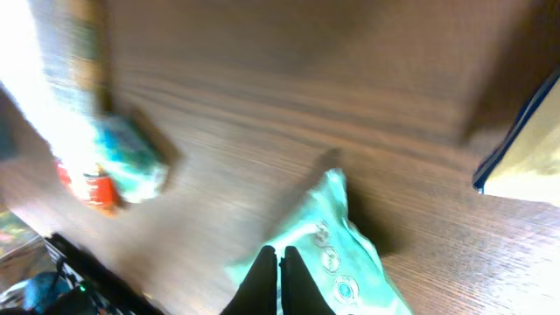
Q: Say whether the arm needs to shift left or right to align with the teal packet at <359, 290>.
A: right
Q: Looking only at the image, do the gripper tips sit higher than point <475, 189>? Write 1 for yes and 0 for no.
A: 0
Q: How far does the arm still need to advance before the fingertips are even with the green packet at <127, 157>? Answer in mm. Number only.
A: 155
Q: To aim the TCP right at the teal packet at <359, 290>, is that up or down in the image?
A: down
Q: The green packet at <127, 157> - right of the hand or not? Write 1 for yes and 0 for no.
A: 0
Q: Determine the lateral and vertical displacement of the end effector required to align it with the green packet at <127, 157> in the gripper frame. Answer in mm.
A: 134 left, 33 down
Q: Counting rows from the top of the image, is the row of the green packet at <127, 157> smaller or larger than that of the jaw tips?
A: smaller
